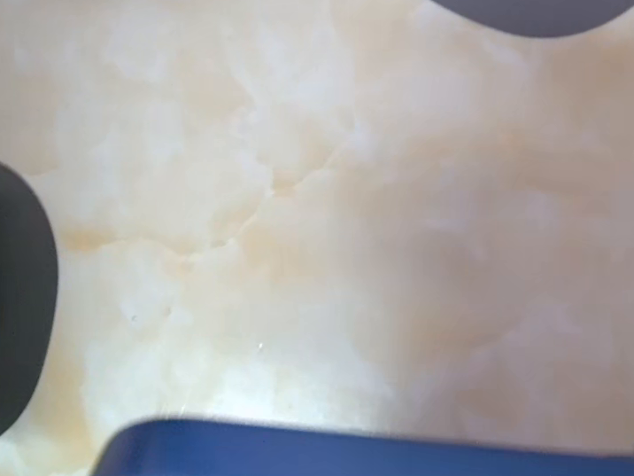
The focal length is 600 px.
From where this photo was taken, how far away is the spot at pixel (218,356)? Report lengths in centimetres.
Its depth is about 17.3 centimetres.

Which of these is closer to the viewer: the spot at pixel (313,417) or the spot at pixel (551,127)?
That would be the spot at pixel (551,127).

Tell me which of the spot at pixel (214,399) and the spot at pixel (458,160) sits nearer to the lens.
The spot at pixel (458,160) is nearer.

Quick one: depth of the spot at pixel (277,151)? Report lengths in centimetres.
Roughly 16.2 centimetres from the viewpoint.

